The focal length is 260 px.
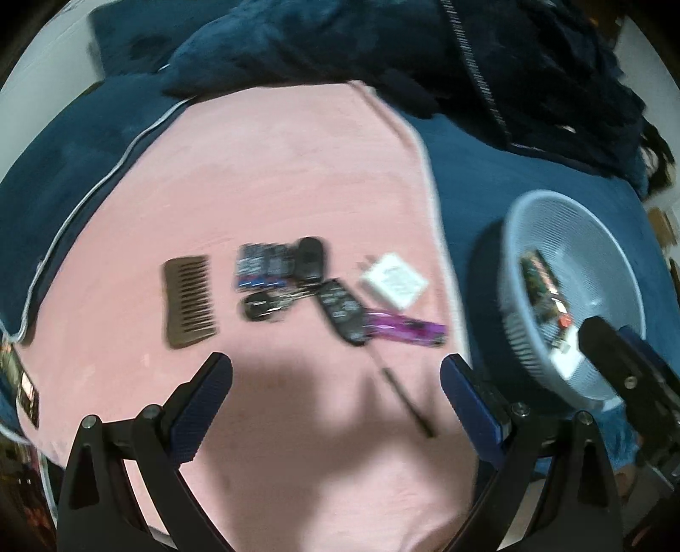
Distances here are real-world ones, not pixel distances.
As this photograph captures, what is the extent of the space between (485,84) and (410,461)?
54.5cm

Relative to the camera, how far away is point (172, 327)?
206 millimetres

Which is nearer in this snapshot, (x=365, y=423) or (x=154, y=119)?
(x=365, y=423)

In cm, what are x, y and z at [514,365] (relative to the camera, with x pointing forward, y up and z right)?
(21.8, -8.4, 18.0)

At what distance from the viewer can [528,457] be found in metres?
0.04

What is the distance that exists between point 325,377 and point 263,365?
5.4 centimetres

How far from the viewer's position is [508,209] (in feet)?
1.02

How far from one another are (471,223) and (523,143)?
1.036 feet

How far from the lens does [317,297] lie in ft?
0.76

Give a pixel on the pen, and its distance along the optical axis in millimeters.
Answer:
(406,399), 203 millimeters

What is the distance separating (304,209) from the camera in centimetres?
28.2

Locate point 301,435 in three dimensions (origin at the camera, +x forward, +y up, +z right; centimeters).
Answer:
(18.6, -12.3, -3.0)

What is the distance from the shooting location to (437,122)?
0.40 m

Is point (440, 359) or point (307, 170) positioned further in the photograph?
point (307, 170)

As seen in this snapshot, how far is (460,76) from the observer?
332 millimetres

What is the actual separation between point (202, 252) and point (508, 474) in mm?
291

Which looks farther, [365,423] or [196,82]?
[196,82]

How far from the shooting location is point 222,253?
0.826ft

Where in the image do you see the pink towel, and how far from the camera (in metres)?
(276, 170), 0.309 metres
